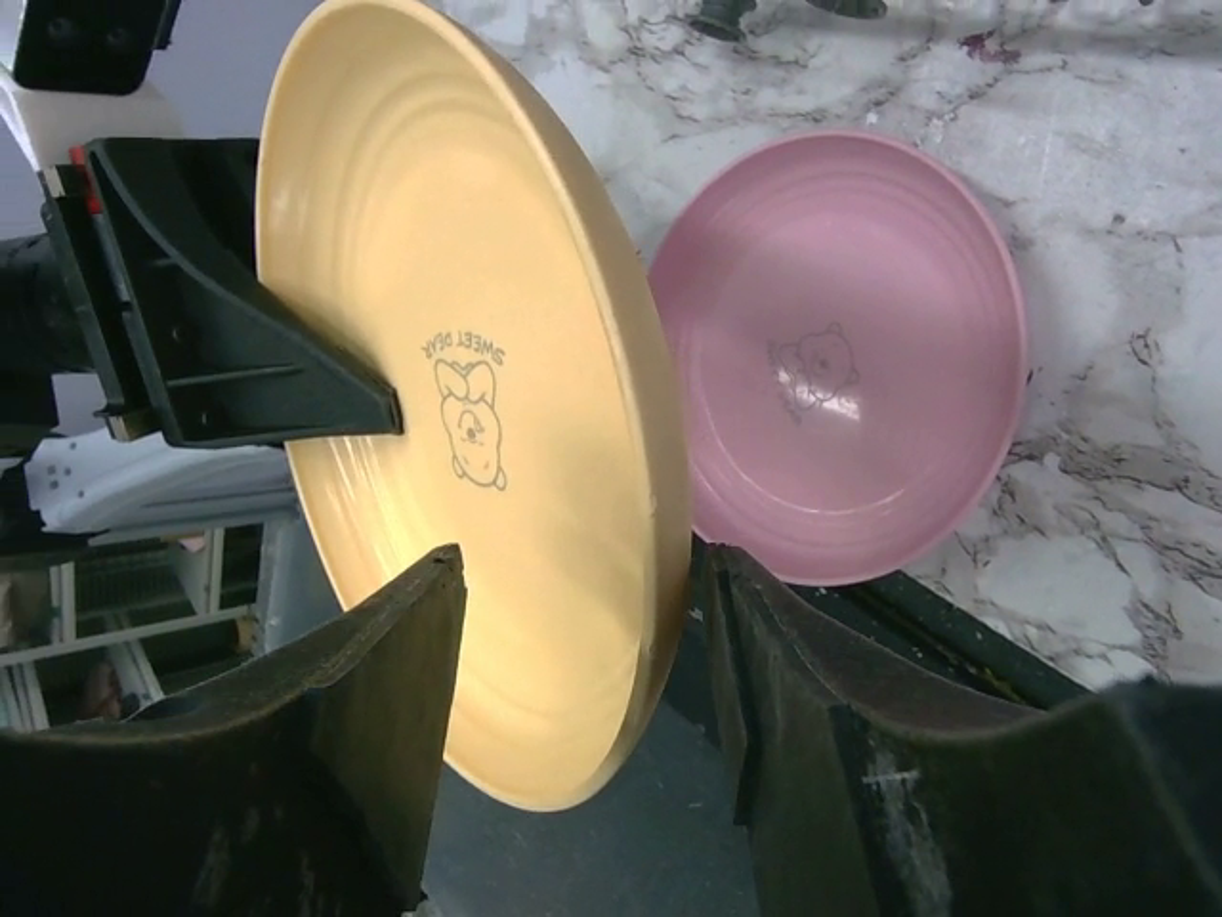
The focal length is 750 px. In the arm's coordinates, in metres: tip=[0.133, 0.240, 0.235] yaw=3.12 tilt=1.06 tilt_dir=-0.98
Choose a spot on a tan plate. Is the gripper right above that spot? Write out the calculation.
Tan plate: at (443, 230)
Where the gripper would land: (970, 484)
Offset right in the picture ≈ -0.062 m
Offset up in the picture ≈ 0.077 m
Picture right, in the arm's axes = (cos(yaw), sin(yaw)) = (cos(3.12), sin(3.12)) = (-1.000, 0.022)
Picture up, in the arm's axes = (-sin(yaw), cos(yaw)) = (-0.022, -1.000)
Move = offset right × picture right + offset up × picture up = -0.062 × (-1.000, 0.022) + 0.077 × (-0.022, -1.000) = (0.060, -0.078) m
Goal = tip + move = (0.133, 0.240) + (0.060, -0.078) = (0.193, 0.162) m
Length of the move = √(0.060² + (-0.078)²) = 0.098 m
Lined up (within 0.02 m)? 0.098 ≥ 0.02, so no
